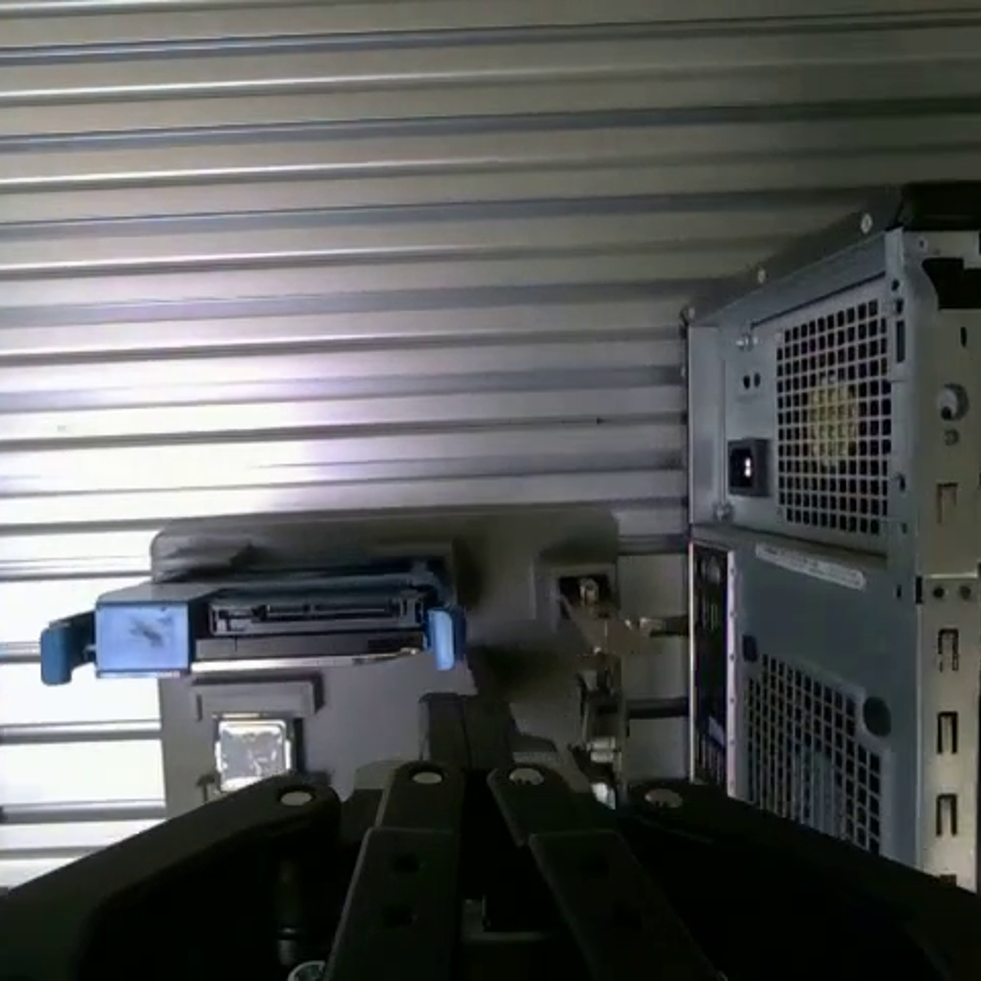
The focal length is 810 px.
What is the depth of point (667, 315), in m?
0.373
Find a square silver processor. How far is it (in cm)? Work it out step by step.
Location: (252, 746)
Endpoints: (215, 755), (291, 755)
Size in pixels = 291 - 215 = 76 px
True size ≈ 3.4 cm
Depth = focal length · true size / size in pixels = 810 · 3.4 / 76 = 36.2 cm
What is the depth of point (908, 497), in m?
0.210
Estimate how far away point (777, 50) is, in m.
0.366
